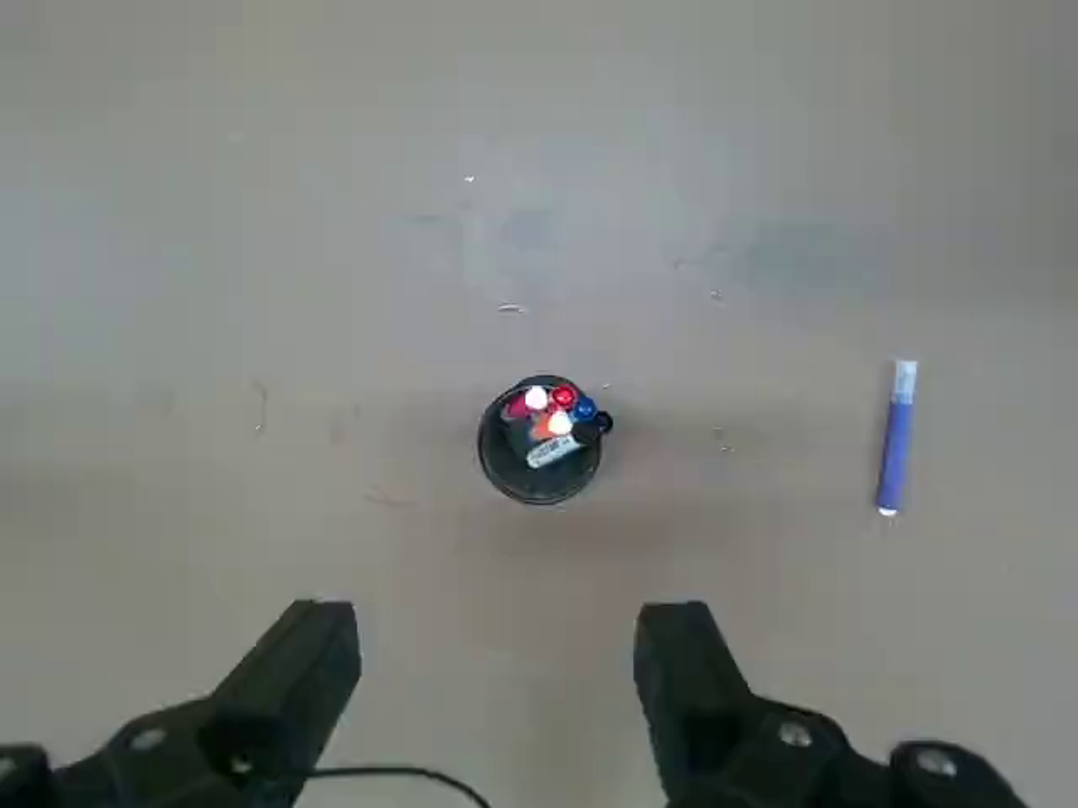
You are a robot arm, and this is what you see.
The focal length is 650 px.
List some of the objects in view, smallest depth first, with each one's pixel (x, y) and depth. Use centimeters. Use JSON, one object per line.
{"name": "blue marker", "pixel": [585, 409], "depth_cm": 43.3}
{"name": "red marker", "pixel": [565, 398], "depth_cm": 43.4}
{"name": "blue marker", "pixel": [900, 414], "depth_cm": 54.5}

